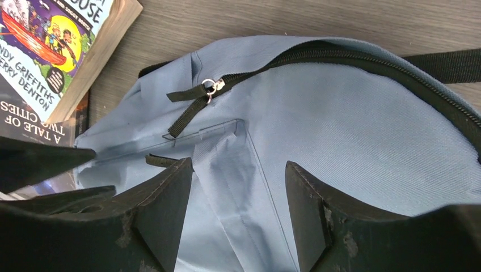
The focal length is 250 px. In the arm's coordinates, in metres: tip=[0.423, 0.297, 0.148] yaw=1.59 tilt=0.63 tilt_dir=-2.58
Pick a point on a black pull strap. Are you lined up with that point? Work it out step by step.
Black pull strap: pixel (453, 67)
Spot straight below the gripper: (268, 128)
Gap right in the image ≈ 0.140 m
Gap up in the image ≈ 0.052 m
Image right, in the arm's axes = (cos(yaw), sin(yaw)) = (cos(1.59), sin(1.59)) = (-0.019, 1.000)
Image up, in the arm's axes = (-sin(yaw), cos(yaw)) = (-1.000, -0.019)
Move = gap right × image right + gap up × image up = 0.140 × (-0.019, 1.000) + 0.052 × (-1.000, -0.019) = (-0.055, 0.139) m
Goal = tip + move = (0.423, 0.297) + (-0.055, 0.139) = (0.368, 0.436) m
Length of the move = √((-0.055)² + 0.139²) = 0.149 m
Lined up (within 0.02 m)? 0.149 ≥ 0.02, so no
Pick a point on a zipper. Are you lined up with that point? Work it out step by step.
Zipper: pixel (321, 52)
Spot straight below the gripper: (268, 128)
Gap right in the image ≈ 0.038 m
Gap up in the image ≈ 0.064 m
Image right, in the arm's axes = (cos(yaw), sin(yaw)) = (cos(1.59), sin(1.59)) = (-0.019, 1.000)
Image up, in the arm's axes = (-sin(yaw), cos(yaw)) = (-1.000, -0.019)
Move = gap right × image right + gap up × image up = 0.038 × (-0.019, 1.000) + 0.064 × (-1.000, -0.019) = (-0.065, 0.037) m
Goal = tip + move = (0.423, 0.297) + (-0.065, 0.037) = (0.358, 0.334) m
Length of the move = √((-0.065)² + 0.037²) = 0.075 m
Lined up (within 0.02 m)? 0.075 ≥ 0.02, so no
